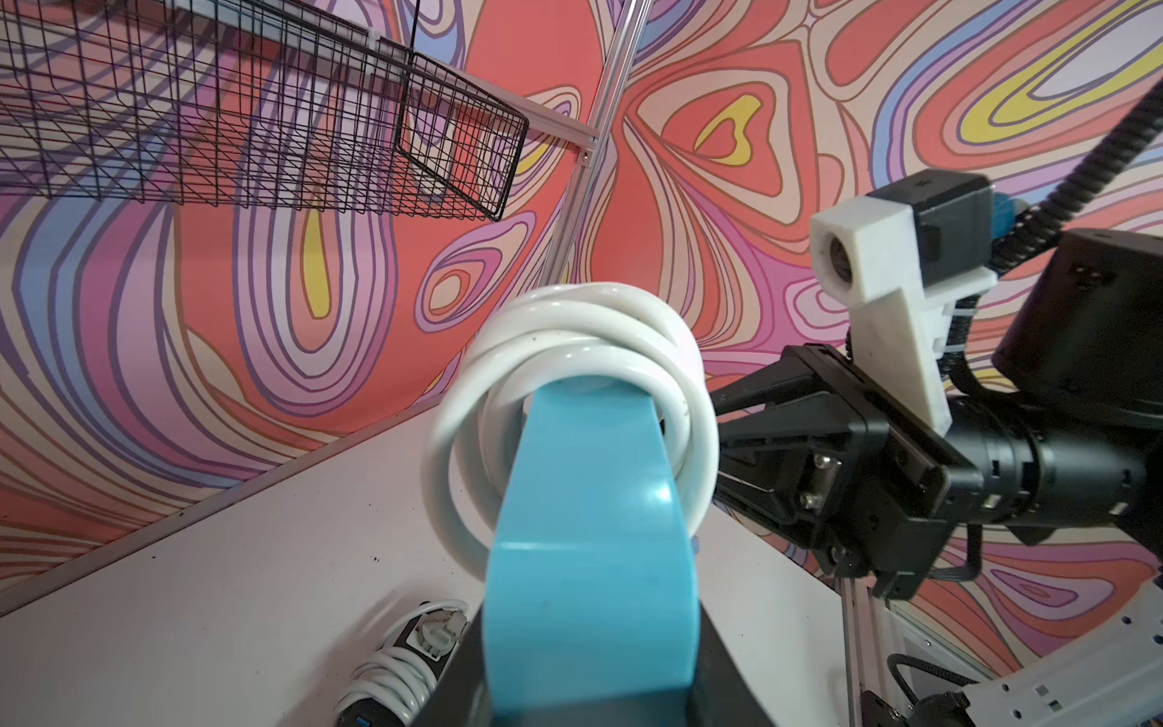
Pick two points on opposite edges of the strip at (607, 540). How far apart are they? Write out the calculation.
Physical size ≈ 3.0 cm
Edges: (490, 552), (687, 532)
Size in the image = sqrt((687 - 490)^2 + (552 - 532)^2) = 198 px
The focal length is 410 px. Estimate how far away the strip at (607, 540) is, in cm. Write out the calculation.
Depth = focal length * physical size / size in the image = 410 * 3.0 / 198 = 6.2 cm
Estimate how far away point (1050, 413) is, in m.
0.18
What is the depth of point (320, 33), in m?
0.32
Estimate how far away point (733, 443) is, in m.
0.18
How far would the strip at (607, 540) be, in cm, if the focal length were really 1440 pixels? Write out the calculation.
Depth = focal length * physical size / size in the image = 1440 * 3.0 / 198 = 21.8 cm
